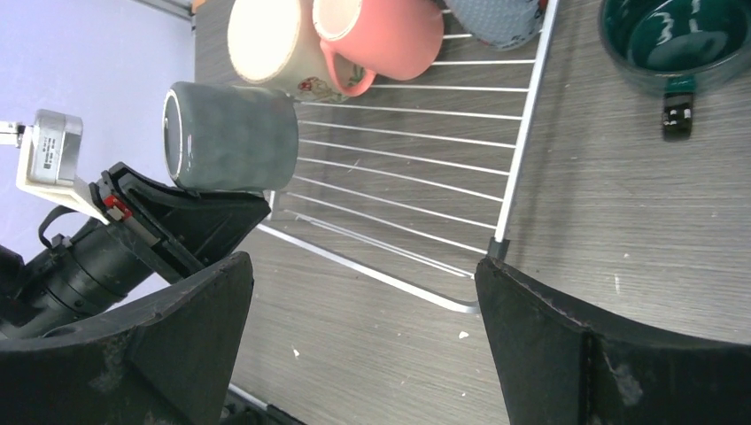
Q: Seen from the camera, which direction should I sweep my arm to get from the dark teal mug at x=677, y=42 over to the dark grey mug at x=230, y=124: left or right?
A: left
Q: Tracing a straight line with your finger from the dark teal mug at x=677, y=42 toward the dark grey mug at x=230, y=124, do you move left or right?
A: left
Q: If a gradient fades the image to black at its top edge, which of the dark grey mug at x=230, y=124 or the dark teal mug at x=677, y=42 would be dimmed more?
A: the dark teal mug
